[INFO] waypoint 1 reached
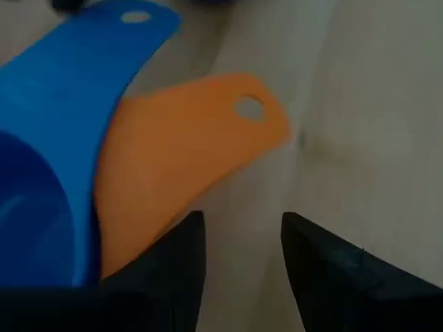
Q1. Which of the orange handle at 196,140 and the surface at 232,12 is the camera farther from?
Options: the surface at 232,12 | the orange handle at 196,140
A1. the surface at 232,12

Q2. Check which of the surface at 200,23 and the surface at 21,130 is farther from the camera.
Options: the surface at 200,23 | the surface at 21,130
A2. the surface at 200,23

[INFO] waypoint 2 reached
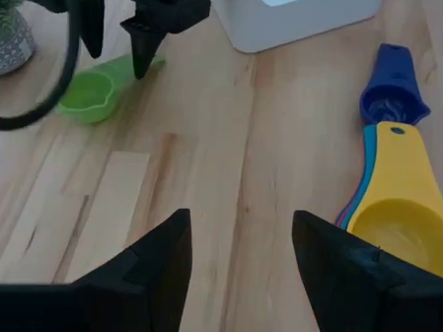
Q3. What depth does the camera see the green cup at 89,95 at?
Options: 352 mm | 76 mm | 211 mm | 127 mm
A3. 352 mm

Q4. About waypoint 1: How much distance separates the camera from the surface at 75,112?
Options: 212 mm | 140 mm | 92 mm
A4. 92 mm

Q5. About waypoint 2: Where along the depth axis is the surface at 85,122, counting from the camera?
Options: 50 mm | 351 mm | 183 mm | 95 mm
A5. 351 mm

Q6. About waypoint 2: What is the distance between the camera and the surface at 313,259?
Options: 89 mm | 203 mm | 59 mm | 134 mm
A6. 89 mm

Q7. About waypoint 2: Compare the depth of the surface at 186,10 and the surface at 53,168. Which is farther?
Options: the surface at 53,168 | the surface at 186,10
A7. the surface at 53,168

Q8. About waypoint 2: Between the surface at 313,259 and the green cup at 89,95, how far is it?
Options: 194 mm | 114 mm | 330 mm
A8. 330 mm

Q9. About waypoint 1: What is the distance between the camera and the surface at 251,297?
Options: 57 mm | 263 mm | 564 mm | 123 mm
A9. 123 mm

